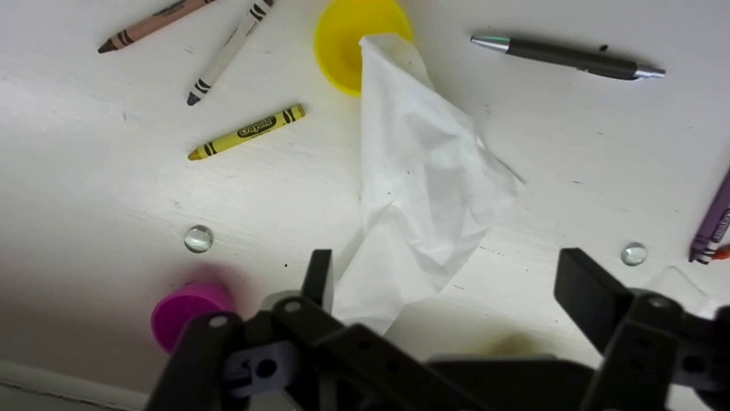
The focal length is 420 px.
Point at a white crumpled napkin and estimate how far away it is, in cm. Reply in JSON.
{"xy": [422, 188], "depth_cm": 31.7}
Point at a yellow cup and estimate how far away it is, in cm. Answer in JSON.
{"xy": [342, 46], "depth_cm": 27.5}
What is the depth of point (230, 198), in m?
0.313
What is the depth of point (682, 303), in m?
0.355
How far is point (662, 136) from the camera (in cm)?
30.9
